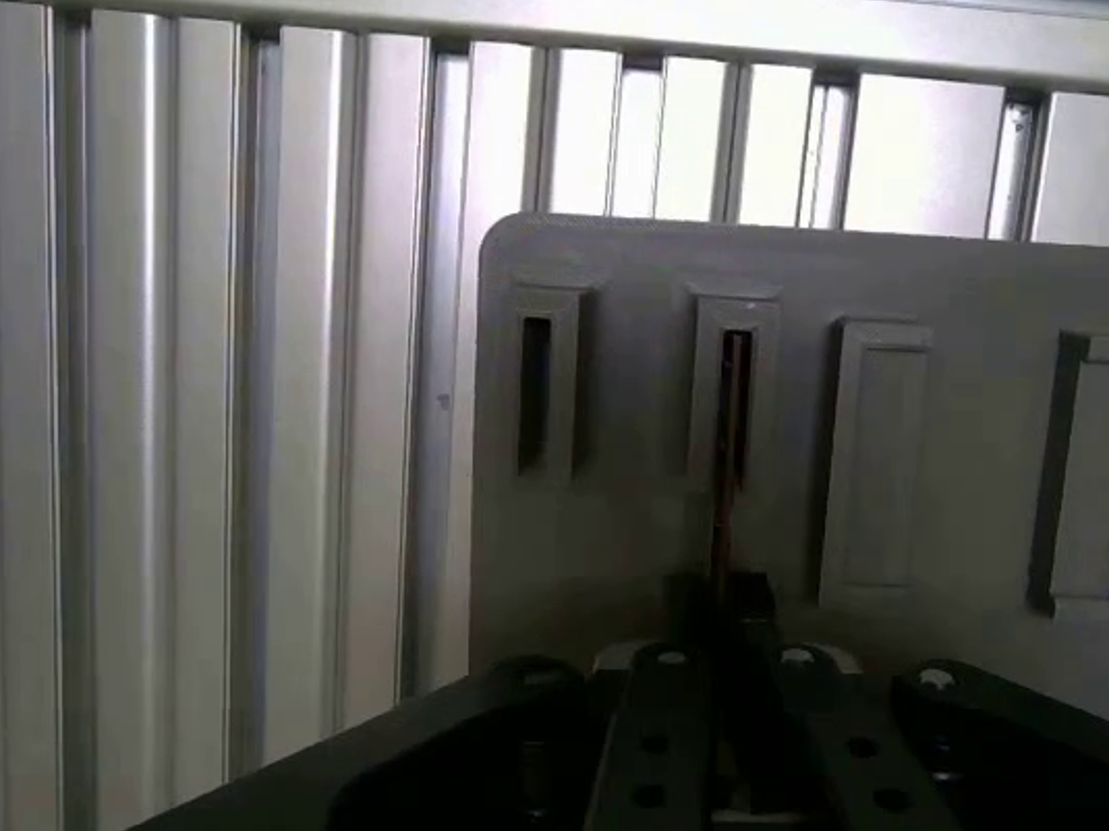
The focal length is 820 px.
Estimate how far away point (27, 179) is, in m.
0.174
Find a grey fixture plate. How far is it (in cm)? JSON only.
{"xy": [998, 430], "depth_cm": 16.6}
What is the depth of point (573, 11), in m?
0.166
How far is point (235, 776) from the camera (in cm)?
19.1
